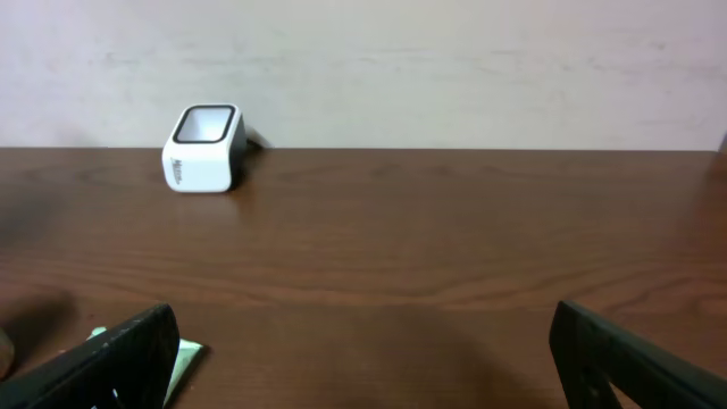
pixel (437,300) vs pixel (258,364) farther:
Pixel (437,300)
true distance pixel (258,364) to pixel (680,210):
51.1 cm
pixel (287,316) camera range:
31.1 cm
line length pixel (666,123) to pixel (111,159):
89.6 cm
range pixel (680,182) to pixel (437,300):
43.6 cm
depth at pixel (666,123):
58.2 cm
